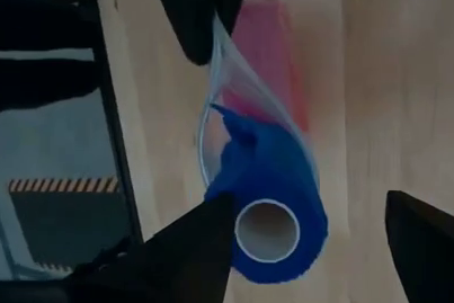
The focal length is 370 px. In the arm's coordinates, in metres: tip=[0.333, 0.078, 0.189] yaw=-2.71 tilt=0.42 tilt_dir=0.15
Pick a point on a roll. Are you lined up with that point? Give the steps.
Roll: at (267, 224)
Where the gripper would land: (313, 202)
Offset right in the picture ≈ -0.016 m
Offset up in the picture ≈ -0.010 m
Picture right, in the arm's axes = (cos(yaw), sin(yaw)) = (cos(-2.71), sin(-2.71)) = (-0.908, -0.418)
Picture up, in the arm's axes = (-sin(yaw), cos(yaw)) = (0.418, -0.908)
Move = offset right × picture right + offset up × picture up = -0.016 × (-0.908, -0.418) + (-0.010) × (0.418, -0.908) = (0.010, 0.016) m
Goal = tip + move = (0.333, 0.078) + (0.010, 0.016) = (0.343, 0.094) m
Distance to move = √(0.010² + 0.016²) = 0.019 m
Lined up (within 0.02 m)? 0.019 < 0.02, so yes
